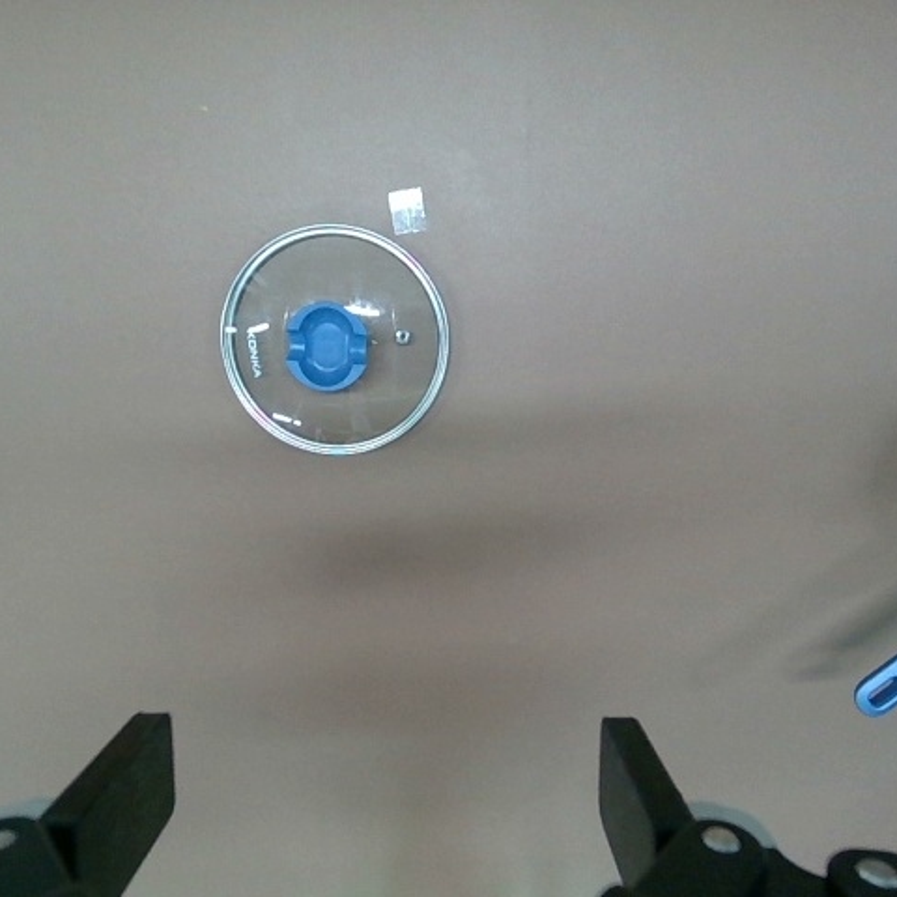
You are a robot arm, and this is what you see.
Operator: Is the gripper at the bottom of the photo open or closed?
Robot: The gripper is open.
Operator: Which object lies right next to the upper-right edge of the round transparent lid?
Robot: A small, shiny, whitish rectangular piece lies next to that edge of the lid.
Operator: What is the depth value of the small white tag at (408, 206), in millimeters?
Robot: 523 millimetres
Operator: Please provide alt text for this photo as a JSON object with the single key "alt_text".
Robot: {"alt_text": "A view past two black gripper fingers toward a plain greyish-brown surface bearing a round clear lid with a blue knob."}
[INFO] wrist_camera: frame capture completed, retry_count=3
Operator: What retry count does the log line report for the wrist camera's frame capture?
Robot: The log line reports a retry count of 3.
